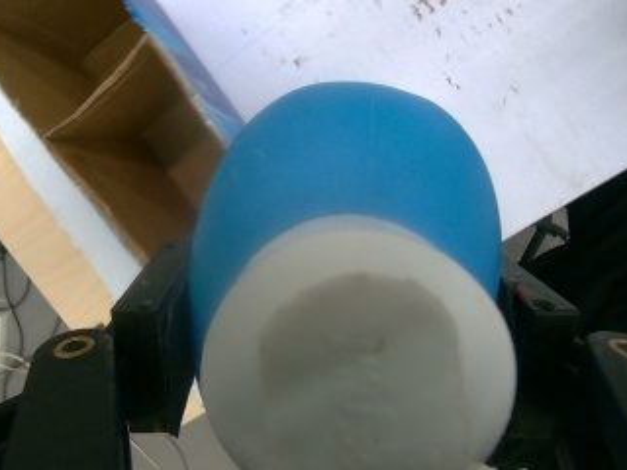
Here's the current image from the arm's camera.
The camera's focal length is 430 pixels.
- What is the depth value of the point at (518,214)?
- Looks like 43.6 centimeters.
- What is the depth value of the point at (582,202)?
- Looks like 58.1 centimeters.
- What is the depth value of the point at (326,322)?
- Looks like 5.6 centimeters.
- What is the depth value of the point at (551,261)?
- Looks like 60.5 centimeters.
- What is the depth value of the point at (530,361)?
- Looks like 7.7 centimeters.
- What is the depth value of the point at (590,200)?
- Looks like 57.2 centimeters.
